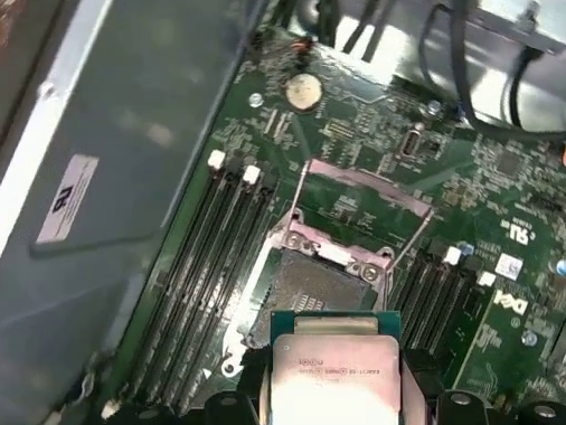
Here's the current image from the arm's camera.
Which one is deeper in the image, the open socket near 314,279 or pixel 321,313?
The open socket near 314,279 is farther.
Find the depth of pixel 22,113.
About 4.2 inches.
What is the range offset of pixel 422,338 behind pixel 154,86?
Something like 3.0 inches.
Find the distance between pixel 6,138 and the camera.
It's roughly 4.3 inches from the lens.
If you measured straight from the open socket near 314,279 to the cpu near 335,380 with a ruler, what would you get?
Straight line: 4.1 inches.
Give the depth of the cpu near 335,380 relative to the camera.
About 5.7 inches.
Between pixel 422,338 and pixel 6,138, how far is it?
~8.5 inches
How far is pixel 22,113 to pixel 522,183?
Around 9.4 inches.
